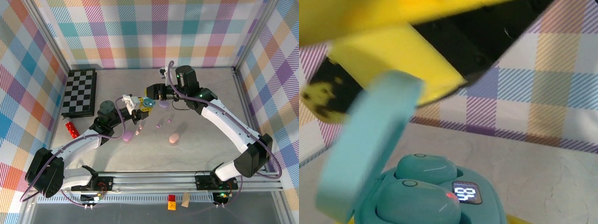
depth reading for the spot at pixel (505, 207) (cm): 46.5
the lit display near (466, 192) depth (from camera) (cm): 8.1
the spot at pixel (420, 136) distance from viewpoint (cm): 71.3
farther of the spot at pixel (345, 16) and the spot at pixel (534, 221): spot at pixel (534, 221)
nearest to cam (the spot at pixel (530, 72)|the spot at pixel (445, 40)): spot at pixel (445, 40)
